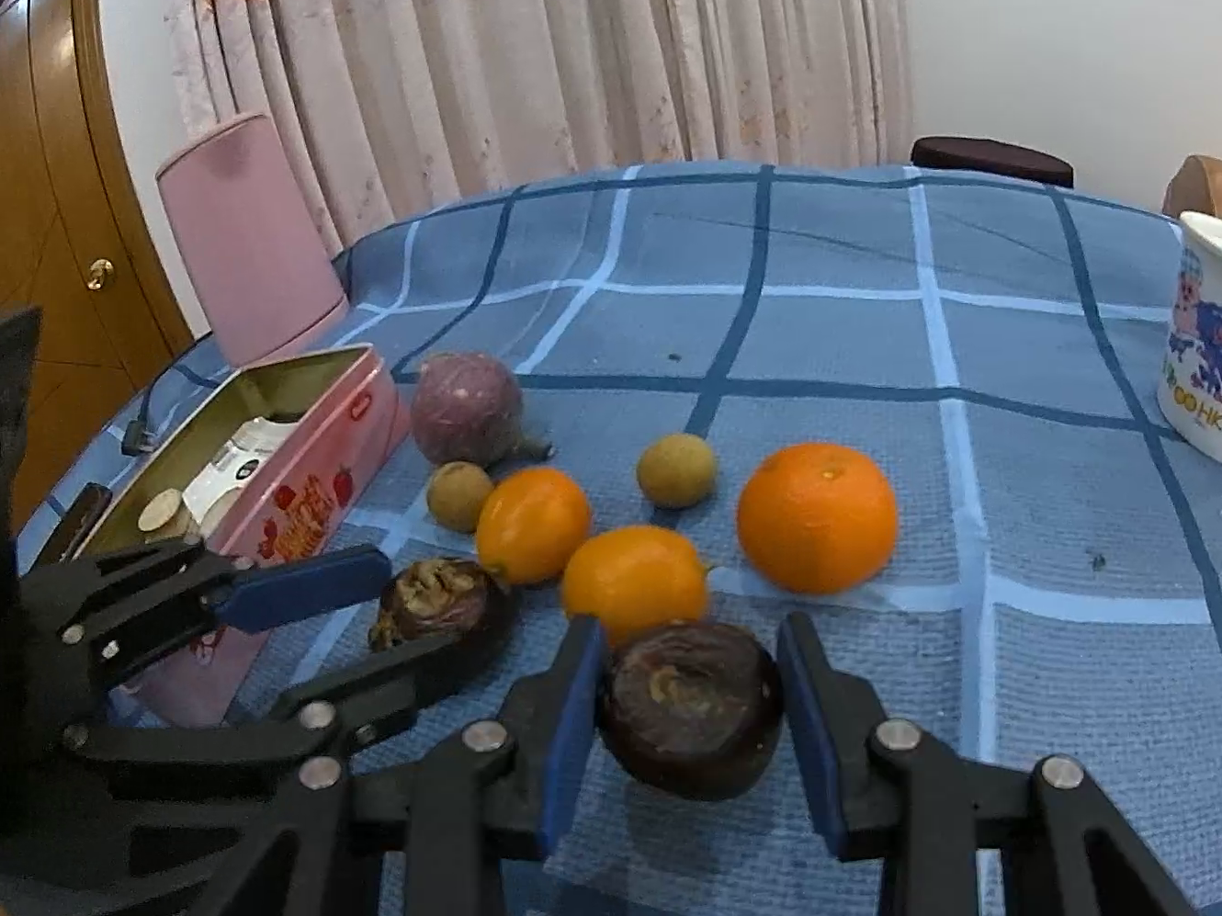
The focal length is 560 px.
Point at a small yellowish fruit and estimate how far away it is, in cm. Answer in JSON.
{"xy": [675, 470], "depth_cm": 18.8}
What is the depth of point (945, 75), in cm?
170.1
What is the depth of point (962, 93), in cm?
170.9
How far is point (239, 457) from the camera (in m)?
0.274
